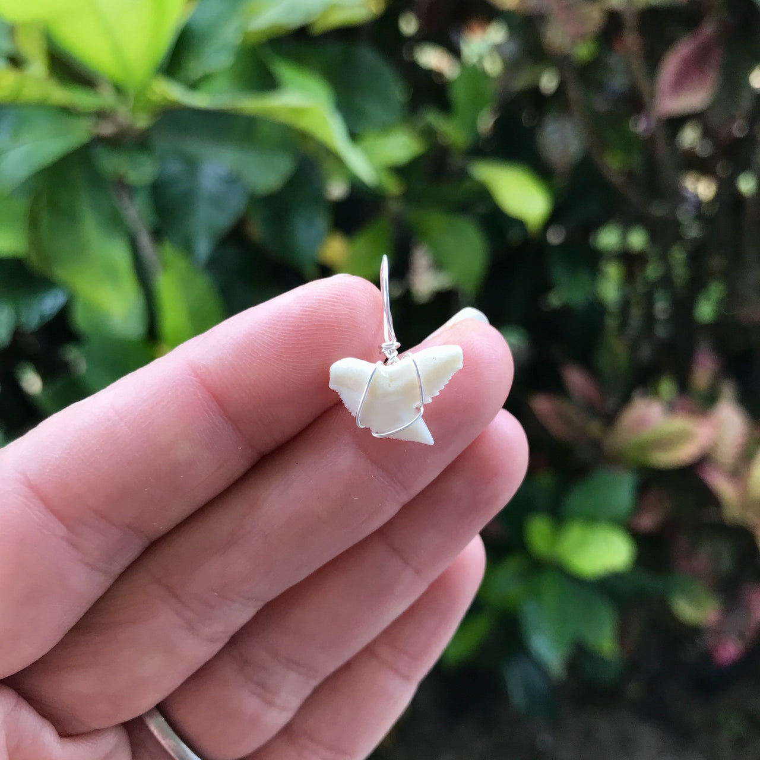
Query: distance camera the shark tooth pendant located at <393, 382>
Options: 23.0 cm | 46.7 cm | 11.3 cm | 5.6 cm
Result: 11.3 cm
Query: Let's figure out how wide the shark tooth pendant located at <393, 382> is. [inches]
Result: 0.6 in
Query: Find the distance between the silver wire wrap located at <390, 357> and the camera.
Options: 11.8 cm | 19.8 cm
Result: 11.8 cm
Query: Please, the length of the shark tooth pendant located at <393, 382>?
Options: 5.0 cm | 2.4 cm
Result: 2.4 cm
